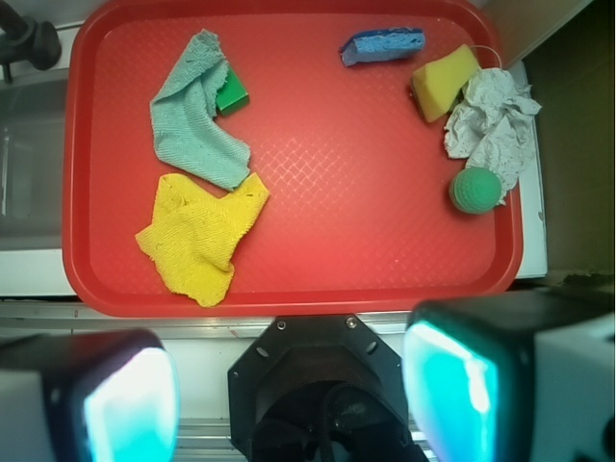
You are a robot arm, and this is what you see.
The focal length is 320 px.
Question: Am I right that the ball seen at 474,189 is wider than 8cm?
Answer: No

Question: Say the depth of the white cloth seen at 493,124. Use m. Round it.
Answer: 0.27m

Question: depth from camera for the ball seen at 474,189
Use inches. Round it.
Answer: 10in

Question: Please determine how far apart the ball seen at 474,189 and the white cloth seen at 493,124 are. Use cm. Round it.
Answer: 7cm

